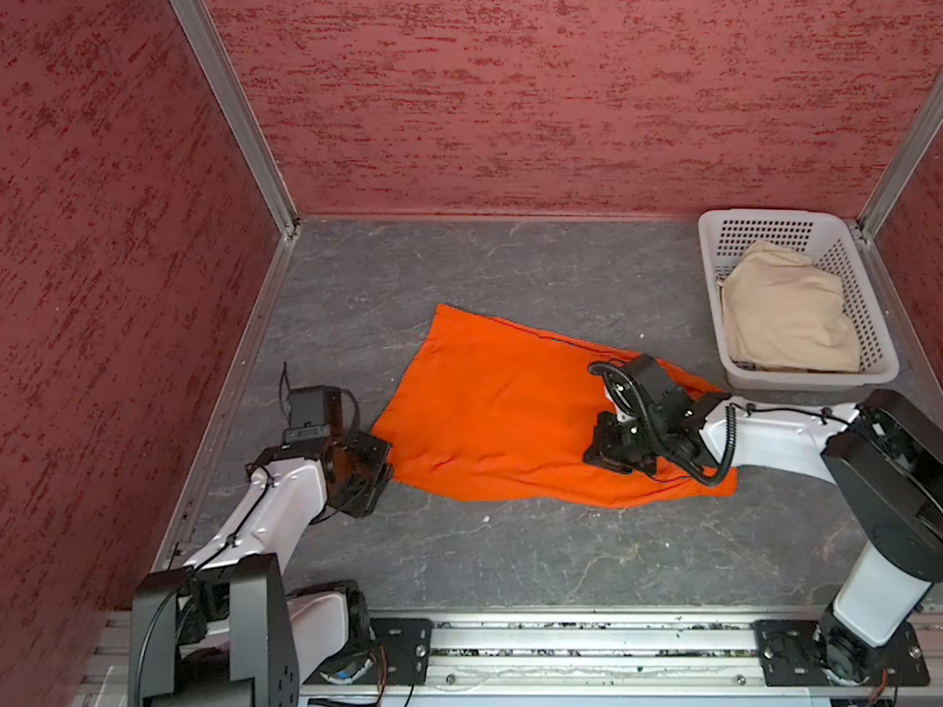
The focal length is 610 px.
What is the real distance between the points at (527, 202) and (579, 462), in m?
0.56
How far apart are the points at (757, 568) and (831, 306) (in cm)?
43.9
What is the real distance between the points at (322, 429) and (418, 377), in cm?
30.5
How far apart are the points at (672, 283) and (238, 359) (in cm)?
79.8
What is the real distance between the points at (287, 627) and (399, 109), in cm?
83.6
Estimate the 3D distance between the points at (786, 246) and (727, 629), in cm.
66.2
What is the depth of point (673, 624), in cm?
78.4
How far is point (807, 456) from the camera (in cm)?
56.3
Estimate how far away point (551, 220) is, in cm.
124.4
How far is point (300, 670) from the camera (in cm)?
46.7
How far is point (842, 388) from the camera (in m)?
0.97
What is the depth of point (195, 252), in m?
0.96
